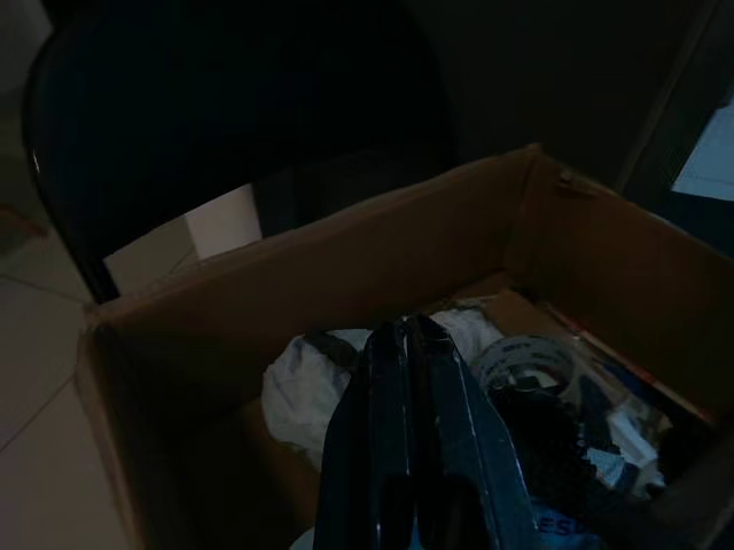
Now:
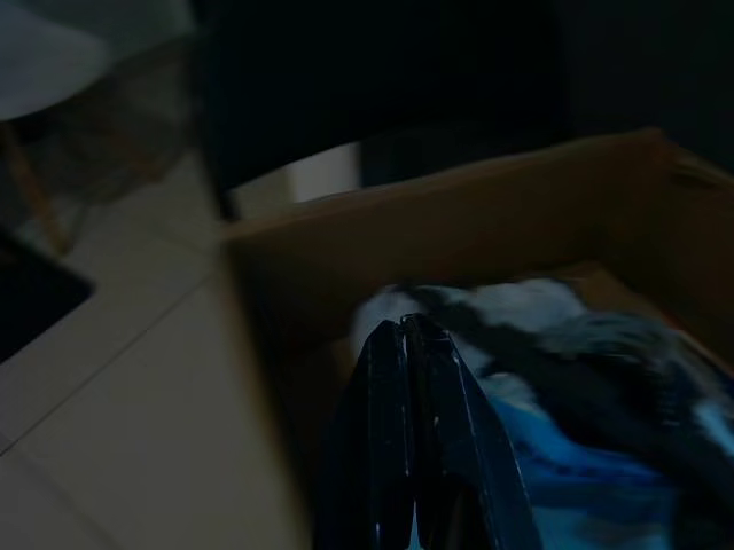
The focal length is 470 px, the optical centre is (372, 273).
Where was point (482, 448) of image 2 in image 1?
on the gripper
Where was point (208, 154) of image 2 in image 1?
[66, 225]
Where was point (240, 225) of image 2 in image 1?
[109, 306]
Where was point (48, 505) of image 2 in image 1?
out of view
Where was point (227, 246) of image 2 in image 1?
[94, 336]
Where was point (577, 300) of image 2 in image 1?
[486, 328]
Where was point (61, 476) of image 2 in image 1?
out of view
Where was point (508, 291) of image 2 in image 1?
hidden
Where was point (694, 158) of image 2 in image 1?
[573, 171]
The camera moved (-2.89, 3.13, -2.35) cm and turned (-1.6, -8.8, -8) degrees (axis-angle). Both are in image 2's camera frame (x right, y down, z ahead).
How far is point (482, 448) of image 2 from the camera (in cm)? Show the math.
Match in image 1: it moves with the camera, so can't triangulate
Depth by eye ≈ 6.8 cm
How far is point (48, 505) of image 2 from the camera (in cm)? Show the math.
Match in image 1: out of view, so can't triangulate
Depth by eye ≈ 78.9 cm
